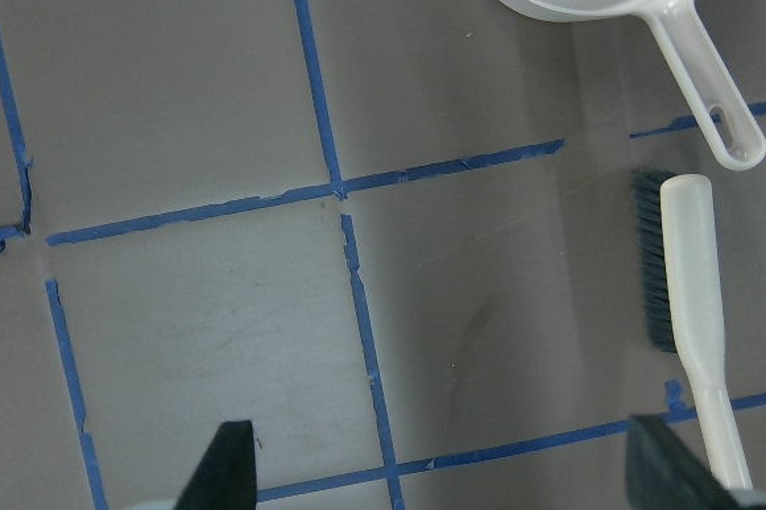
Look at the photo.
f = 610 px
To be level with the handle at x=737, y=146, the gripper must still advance 0.27 m.
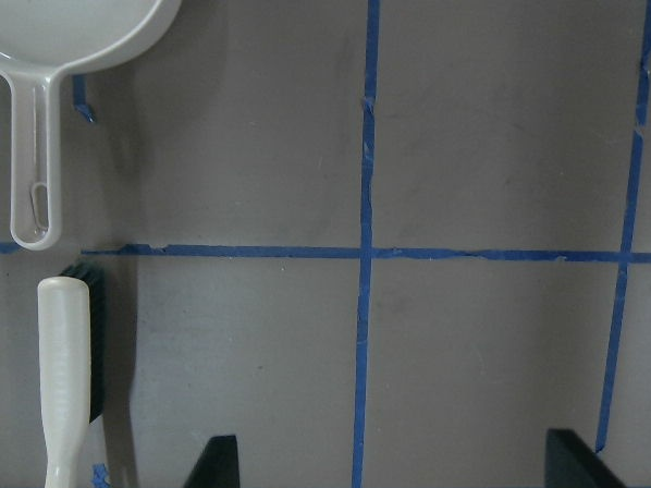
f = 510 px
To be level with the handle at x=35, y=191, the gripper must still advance 0.24 m.
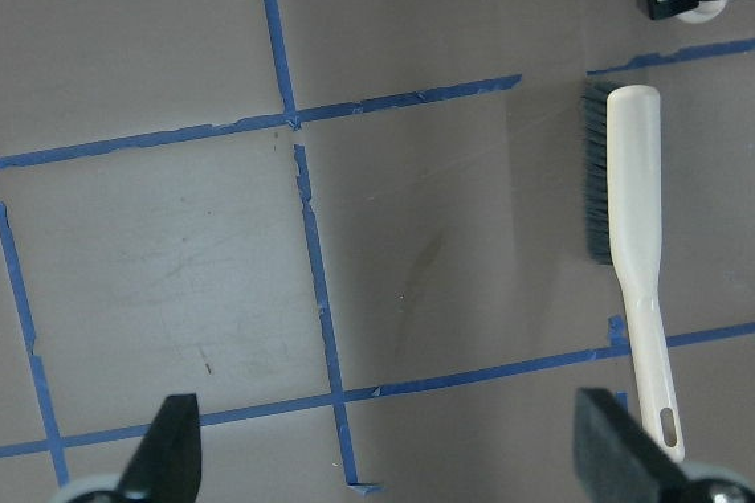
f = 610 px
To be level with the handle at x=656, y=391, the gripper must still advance 0.28 m.
